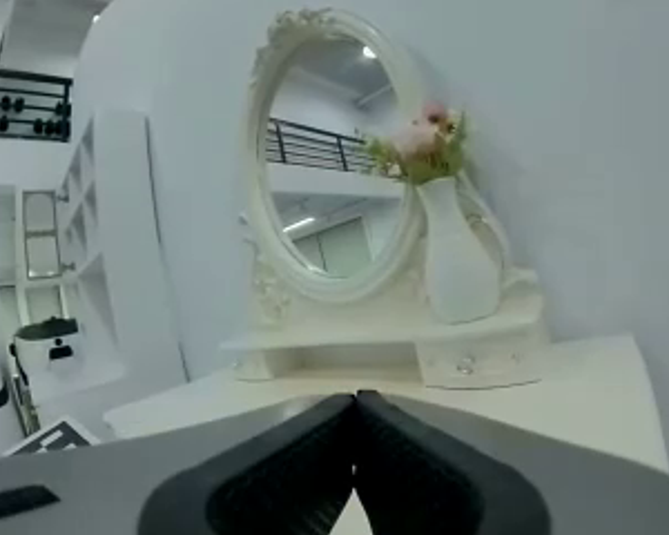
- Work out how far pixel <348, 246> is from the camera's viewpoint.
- 71.9 centimetres
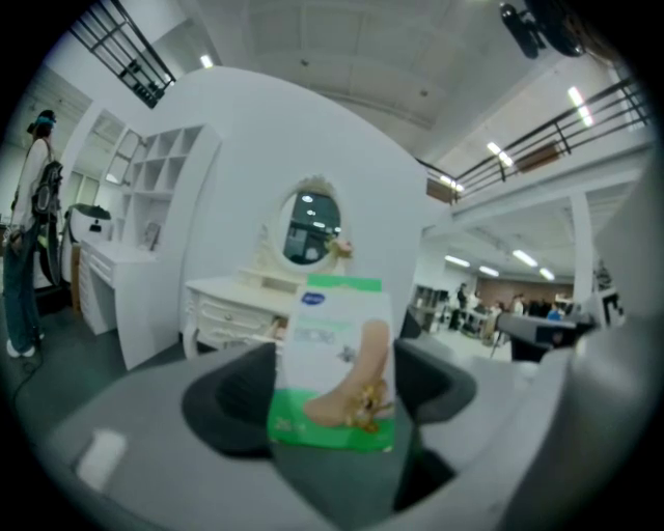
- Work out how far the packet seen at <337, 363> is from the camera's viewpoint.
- 8.0 centimetres
